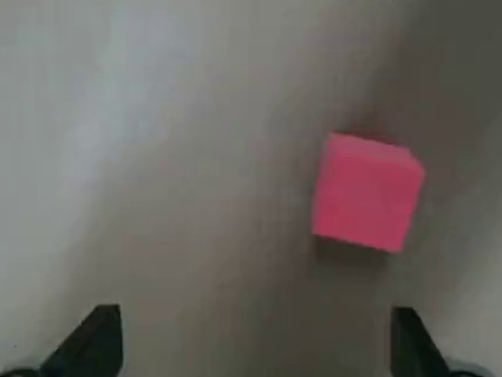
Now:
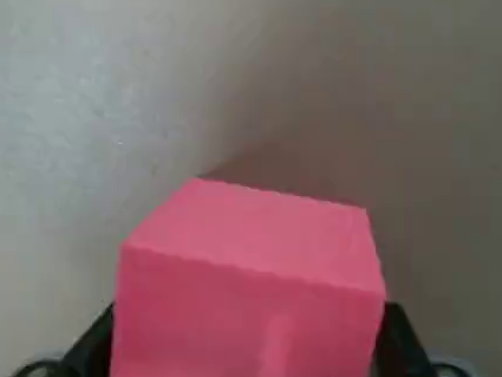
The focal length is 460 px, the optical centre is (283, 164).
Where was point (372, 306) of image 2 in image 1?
[407, 179]
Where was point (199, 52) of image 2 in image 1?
[331, 72]
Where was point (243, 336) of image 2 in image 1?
[357, 190]
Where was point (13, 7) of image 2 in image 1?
[244, 44]
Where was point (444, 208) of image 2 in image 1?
[435, 150]
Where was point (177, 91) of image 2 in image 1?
[318, 89]
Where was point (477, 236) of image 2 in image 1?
[448, 164]
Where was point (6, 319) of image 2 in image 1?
[214, 196]
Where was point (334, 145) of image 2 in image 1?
[388, 119]
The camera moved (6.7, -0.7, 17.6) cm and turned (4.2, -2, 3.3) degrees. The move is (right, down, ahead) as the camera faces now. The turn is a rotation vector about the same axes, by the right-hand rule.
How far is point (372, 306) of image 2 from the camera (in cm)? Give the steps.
Match in image 1: (407, 179)
Lens distortion: small
With the camera's turn undone = (407, 179) rotated by (-4.2, 2, -3.3) degrees = (427, 205)
Parallax in y = 205 - 306 = -101 px
Pixels from centre = 205 - 164 = 41 px
Depth = (focal length * move down - pixels from centre * move ahead) / parallax = (460 * (-0.7) - 41 * 17.6) / (-101) = (-322 - 721.6) / (-101) = -1043.6 / (-101) = 10.3 cm
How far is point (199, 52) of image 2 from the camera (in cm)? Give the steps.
Match in image 1: (331, 72)
Lens distortion: small
With the camera's turn undone = (331, 72) rotated by (-4.2, 2, -3.3) degrees = (342, 103)
Parallax in x = 342 - 199 = 143 px
Pixels from centre = 342 - 283 = 59 px
Depth = (focal length * move right - pixels from centre * move ahead) / parallax = (460 * 6.7 - 59 * 17.6) / 143 = (3082 - 1038.4) / 143 = 2043.6 / 143 = 14.3 cm
